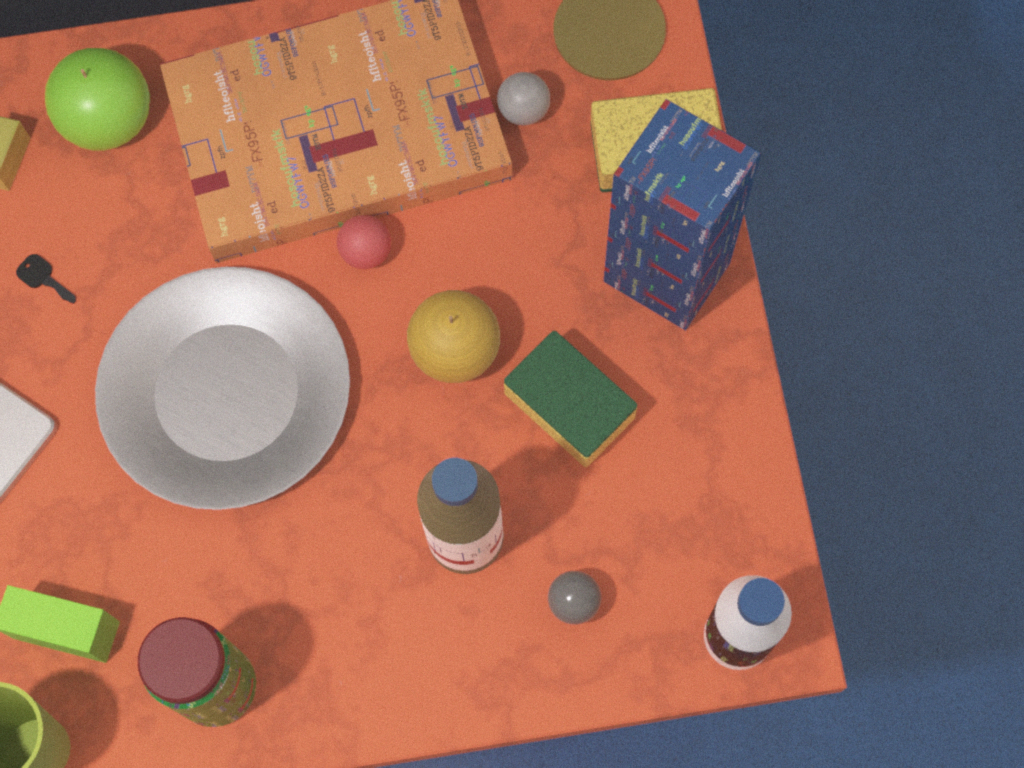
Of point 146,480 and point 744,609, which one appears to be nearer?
point 744,609

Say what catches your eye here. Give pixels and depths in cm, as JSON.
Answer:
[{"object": "coaster", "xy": [609, 36], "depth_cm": 139.9}]

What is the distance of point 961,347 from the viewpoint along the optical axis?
2201mm

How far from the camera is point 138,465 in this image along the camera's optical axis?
1.279 meters

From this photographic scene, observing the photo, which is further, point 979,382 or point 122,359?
point 979,382

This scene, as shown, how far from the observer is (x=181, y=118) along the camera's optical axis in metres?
1.352

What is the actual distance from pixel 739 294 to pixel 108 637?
0.549m

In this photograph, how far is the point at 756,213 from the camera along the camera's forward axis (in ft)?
7.426

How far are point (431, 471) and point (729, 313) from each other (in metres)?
0.304

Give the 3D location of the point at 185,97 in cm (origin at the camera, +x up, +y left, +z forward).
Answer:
(23.1, 26.3, 135.8)

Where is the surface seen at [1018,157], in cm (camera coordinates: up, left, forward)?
(30.7, -68.6, 228.2)

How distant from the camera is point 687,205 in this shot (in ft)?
3.726

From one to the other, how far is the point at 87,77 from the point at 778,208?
1174 mm

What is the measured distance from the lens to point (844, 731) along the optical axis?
2052 millimetres

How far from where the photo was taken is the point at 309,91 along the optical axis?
53.44 inches

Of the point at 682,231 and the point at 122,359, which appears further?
the point at 122,359

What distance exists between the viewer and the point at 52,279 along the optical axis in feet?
4.403

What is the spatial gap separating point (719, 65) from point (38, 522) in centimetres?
134.8
